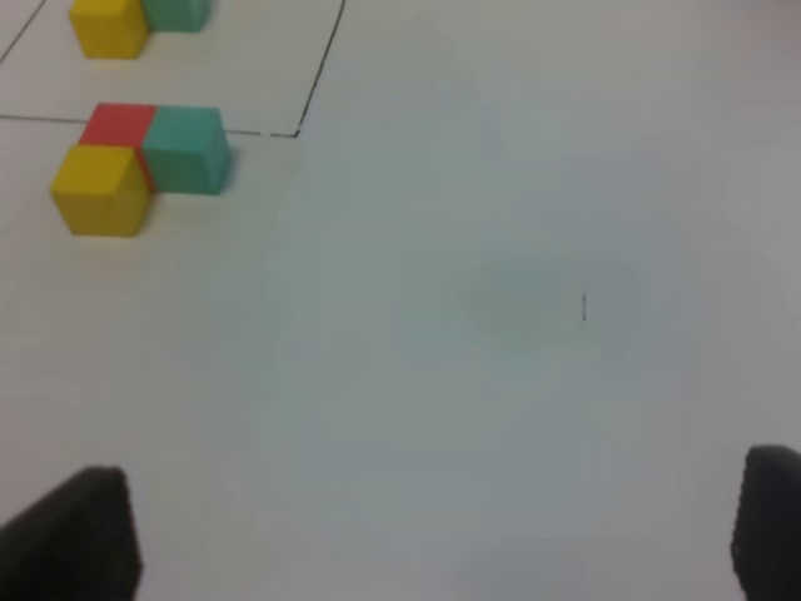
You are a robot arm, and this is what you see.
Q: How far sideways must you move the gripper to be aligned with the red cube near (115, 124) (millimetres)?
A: Around 173 millimetres left.
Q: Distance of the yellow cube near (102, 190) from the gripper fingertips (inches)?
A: I estimate 15.4 inches.
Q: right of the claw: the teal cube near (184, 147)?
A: no
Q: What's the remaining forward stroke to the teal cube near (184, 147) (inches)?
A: Close to 15.0 inches.
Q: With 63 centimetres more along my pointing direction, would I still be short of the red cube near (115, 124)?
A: no
